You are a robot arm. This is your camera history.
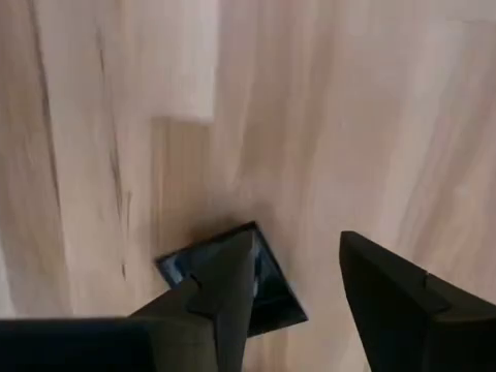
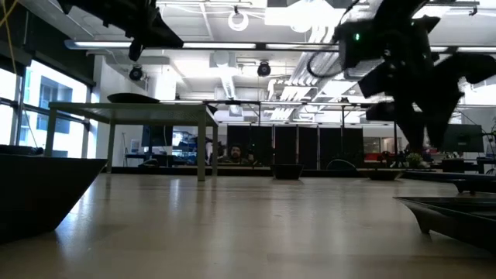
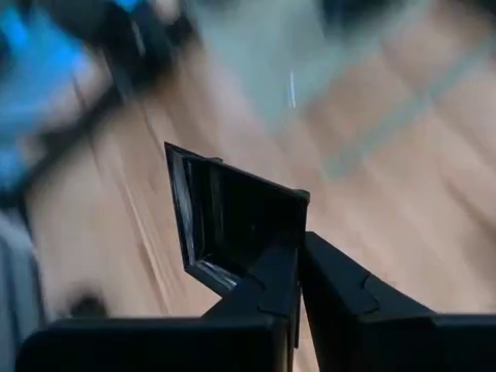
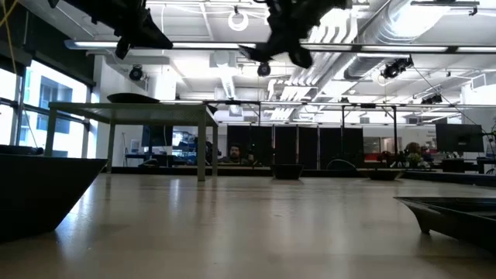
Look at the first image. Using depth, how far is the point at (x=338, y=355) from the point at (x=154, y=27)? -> 7.9 inches or so.
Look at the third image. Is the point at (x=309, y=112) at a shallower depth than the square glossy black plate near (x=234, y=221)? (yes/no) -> No
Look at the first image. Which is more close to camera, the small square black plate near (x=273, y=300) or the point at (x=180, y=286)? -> I'd say the point at (x=180, y=286).
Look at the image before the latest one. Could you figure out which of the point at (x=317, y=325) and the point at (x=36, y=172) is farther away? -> the point at (x=36, y=172)
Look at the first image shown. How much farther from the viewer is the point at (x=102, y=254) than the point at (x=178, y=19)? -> By about 2.1 inches.
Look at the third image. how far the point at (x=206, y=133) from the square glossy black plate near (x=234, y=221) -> Around 14.3 inches, point to point.
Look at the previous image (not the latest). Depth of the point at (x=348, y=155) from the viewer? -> Around 14.2 inches.
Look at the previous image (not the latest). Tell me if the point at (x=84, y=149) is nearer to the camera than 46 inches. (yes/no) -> Yes
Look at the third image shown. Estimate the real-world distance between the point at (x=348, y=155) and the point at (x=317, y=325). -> The distance is about 11.9 inches.
